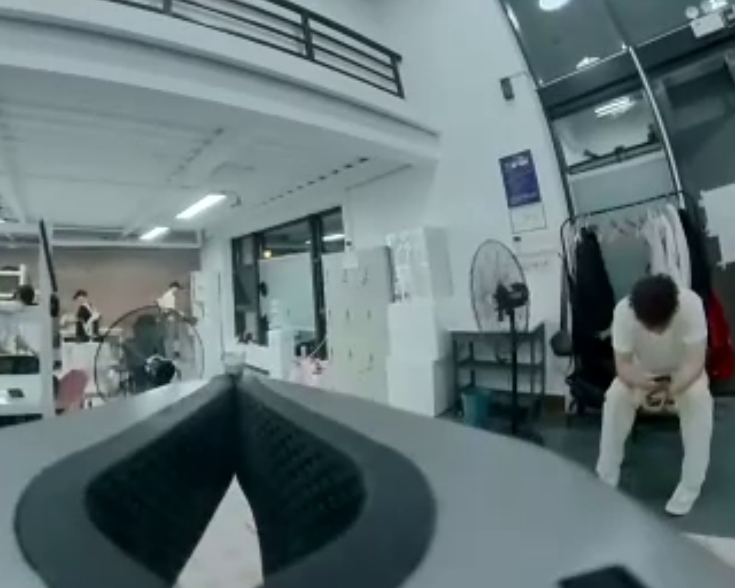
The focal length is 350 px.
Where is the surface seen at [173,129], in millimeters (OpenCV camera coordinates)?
(-1628, -1405, 2430)

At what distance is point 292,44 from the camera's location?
2.49 metres

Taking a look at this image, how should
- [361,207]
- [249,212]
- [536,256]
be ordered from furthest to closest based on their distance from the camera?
1. [249,212]
2. [361,207]
3. [536,256]

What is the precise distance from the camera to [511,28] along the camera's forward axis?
2.99m

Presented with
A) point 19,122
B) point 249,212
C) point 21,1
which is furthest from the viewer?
point 249,212

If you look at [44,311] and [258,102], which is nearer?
[44,311]

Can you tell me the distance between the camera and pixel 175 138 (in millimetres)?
2605

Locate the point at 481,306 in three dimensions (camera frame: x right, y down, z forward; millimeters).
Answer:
(884, 112, 2884)

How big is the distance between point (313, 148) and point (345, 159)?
60.8 cm

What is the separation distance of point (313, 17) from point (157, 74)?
1.95 metres

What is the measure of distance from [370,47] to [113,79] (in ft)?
9.56

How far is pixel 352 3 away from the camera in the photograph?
10.907 ft

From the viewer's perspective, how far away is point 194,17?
1.78 m

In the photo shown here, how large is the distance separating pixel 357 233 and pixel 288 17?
8.779 feet

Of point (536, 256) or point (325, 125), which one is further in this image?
point (536, 256)

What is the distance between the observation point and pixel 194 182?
326.0 centimetres

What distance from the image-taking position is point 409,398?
3.55m

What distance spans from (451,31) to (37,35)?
3.85 meters

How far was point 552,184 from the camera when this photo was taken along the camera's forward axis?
3.00 m

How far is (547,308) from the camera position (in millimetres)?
3168

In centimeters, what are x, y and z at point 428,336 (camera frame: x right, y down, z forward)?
(55.1, 38.6, 337.5)

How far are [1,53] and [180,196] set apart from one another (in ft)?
10.88

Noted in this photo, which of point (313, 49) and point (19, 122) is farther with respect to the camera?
point (313, 49)
